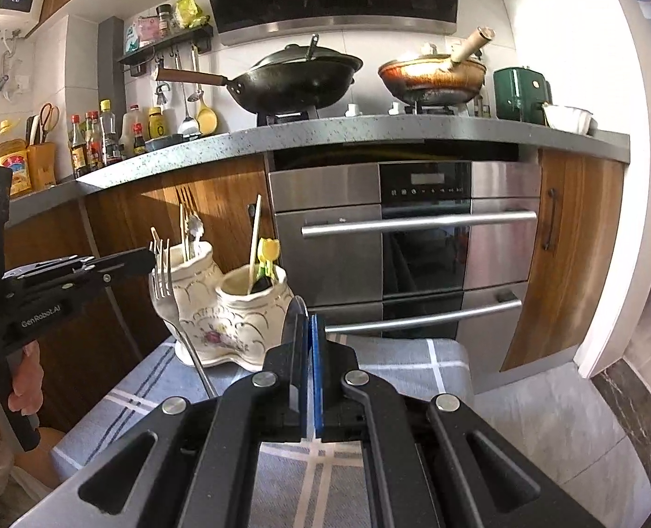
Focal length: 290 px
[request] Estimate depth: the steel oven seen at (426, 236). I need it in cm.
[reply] I'd estimate 55 cm.
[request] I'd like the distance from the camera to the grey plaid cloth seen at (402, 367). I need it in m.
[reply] 0.33 m from the camera.
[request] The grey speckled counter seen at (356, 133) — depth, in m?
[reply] Depth: 0.44 m.
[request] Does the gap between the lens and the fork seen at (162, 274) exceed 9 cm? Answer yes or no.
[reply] Yes
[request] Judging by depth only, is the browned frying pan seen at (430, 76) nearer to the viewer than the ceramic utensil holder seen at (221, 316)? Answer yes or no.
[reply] No
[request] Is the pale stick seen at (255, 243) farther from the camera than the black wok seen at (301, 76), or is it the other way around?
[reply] It's the black wok.
